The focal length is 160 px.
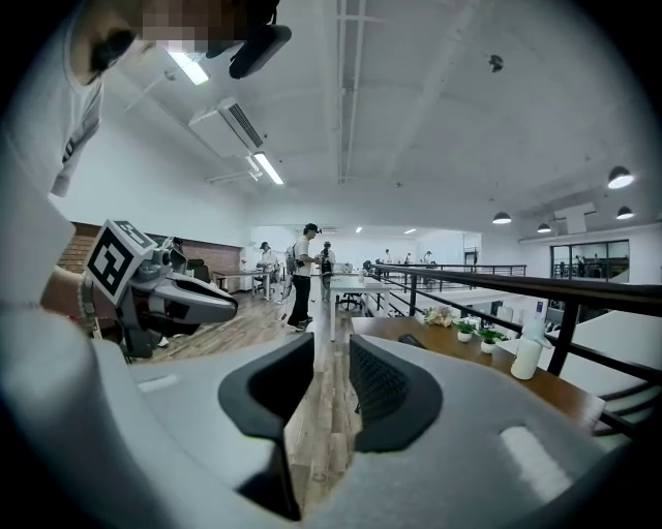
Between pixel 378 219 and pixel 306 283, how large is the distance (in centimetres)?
274.1

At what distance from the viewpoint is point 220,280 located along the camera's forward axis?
2.761m

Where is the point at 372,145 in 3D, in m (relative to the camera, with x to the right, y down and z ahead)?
(0.836, -2.326, 2.679)

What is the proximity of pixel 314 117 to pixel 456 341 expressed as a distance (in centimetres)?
316.3

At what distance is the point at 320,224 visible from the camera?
418.2 cm

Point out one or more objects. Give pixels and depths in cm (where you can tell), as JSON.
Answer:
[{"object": "black railing", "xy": [498, 281]}, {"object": "case", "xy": [411, 340], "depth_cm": 50.3}]

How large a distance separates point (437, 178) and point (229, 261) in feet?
20.340

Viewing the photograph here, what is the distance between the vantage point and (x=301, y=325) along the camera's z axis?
229.1cm

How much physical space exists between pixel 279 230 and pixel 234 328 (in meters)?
3.420

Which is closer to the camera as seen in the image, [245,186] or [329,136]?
[329,136]

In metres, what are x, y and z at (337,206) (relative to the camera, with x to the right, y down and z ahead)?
(0.171, -1.466, 4.083)

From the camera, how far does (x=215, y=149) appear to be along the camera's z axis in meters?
1.757

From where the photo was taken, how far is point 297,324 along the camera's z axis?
229.9cm

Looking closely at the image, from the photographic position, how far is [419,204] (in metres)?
3.833

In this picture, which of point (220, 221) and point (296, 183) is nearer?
point (220, 221)

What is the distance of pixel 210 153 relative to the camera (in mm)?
2294

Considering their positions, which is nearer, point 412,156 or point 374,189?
point 412,156

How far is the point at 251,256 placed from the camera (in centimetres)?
441.6
